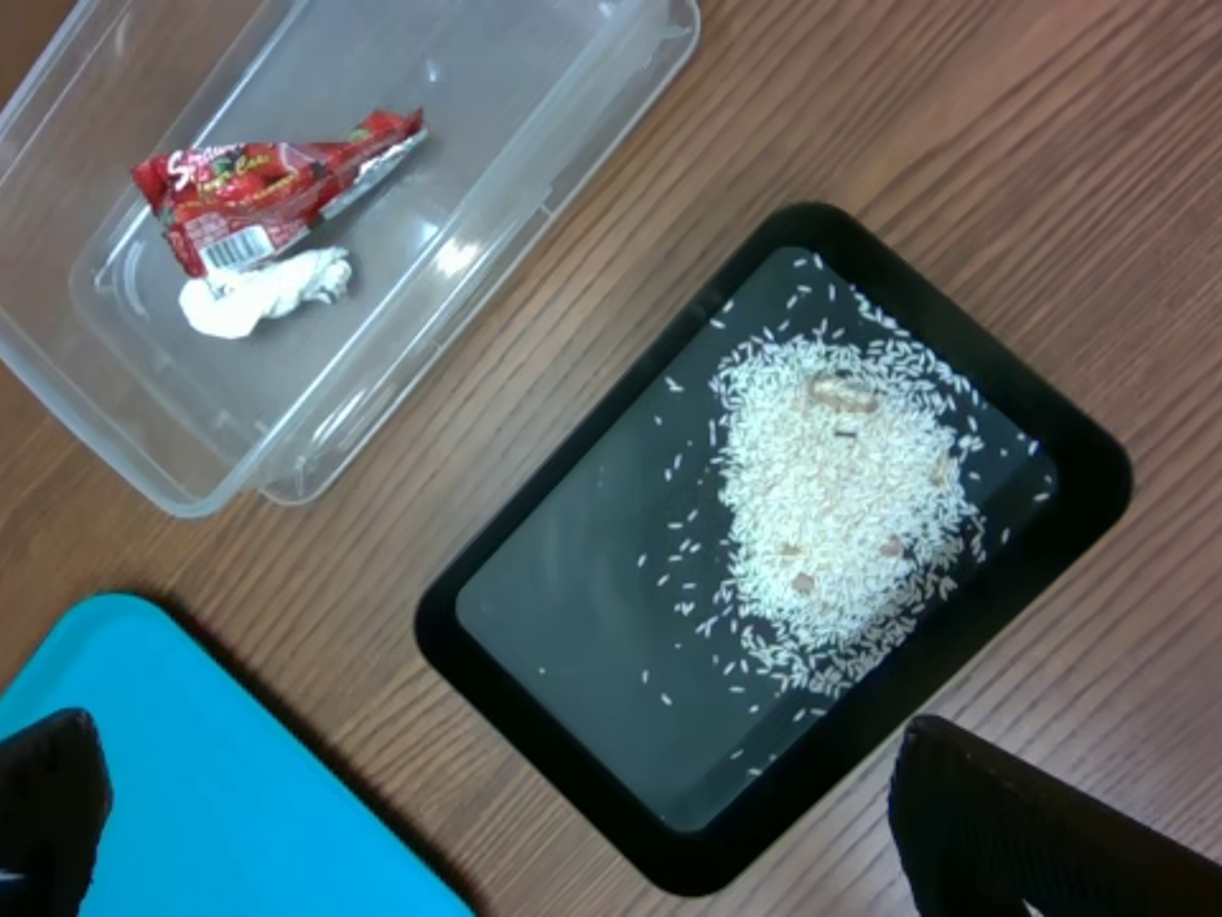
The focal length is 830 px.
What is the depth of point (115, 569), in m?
0.47
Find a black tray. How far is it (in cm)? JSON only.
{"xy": [691, 806], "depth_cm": 40.7}
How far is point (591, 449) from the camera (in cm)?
41.0
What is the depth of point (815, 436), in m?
0.39
